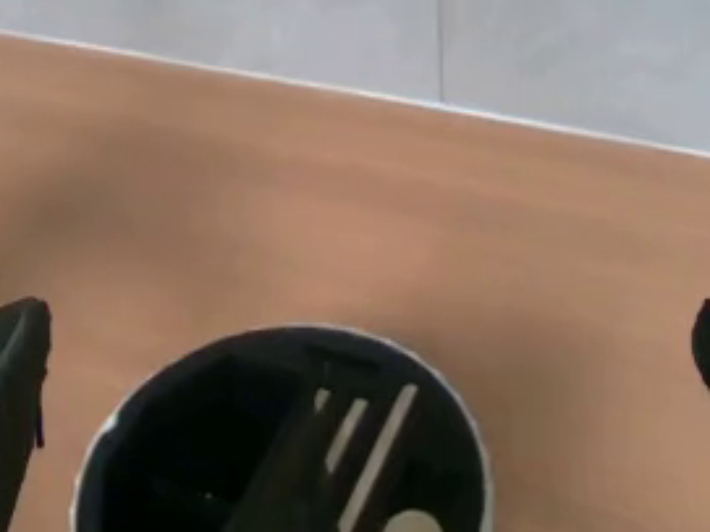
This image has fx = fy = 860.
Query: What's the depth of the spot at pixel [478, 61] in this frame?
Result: 73.1 cm.
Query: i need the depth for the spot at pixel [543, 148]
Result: 74.2 cm.
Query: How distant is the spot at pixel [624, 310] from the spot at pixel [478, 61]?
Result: 24.4 cm.
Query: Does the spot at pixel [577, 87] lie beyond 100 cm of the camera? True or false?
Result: False.
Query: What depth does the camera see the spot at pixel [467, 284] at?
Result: 66.4 cm.
